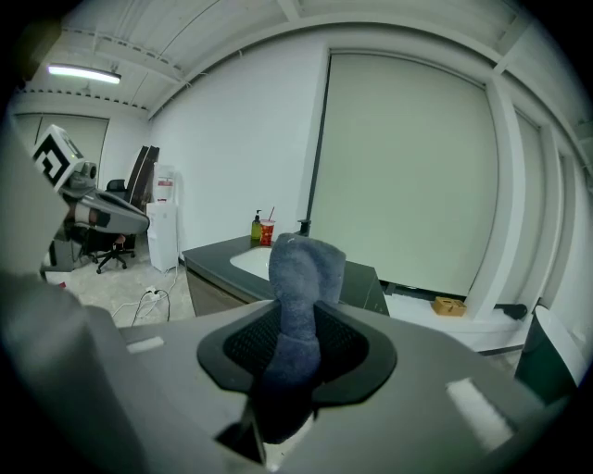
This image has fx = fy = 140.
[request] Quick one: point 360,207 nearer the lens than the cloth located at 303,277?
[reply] Nope.
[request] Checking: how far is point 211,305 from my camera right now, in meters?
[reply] 0.500 meters.
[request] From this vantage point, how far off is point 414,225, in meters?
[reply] 0.779 meters.
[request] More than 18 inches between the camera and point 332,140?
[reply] Yep.
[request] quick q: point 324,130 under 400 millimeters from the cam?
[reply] Nope.
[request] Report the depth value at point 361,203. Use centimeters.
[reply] 90.5 centimeters.
